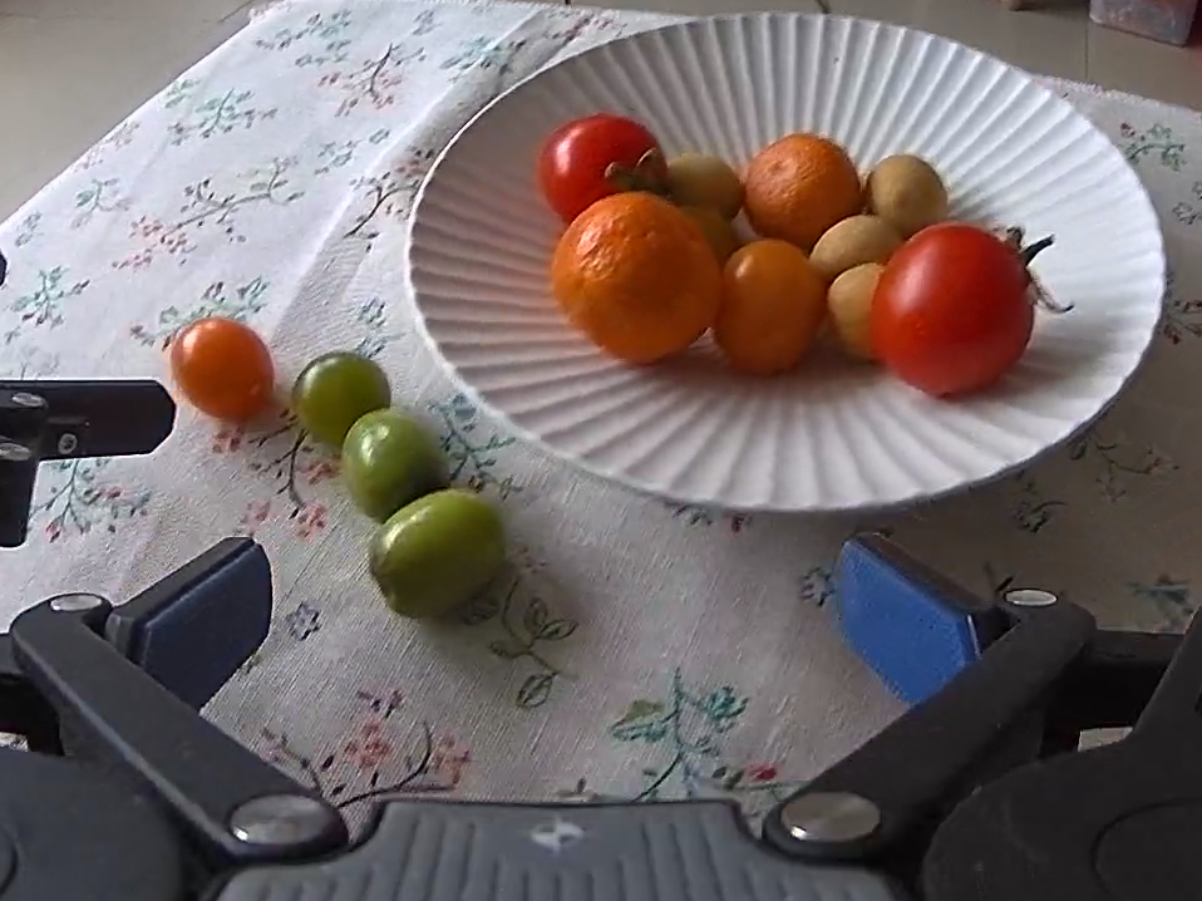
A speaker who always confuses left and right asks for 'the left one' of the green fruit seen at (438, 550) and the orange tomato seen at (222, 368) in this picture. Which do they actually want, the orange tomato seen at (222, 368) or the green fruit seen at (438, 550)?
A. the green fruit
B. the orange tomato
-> A
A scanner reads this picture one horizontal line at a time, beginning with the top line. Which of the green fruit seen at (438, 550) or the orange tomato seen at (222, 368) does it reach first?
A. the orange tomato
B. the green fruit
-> A
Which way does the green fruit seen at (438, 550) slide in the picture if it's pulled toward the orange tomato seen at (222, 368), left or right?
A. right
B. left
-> B
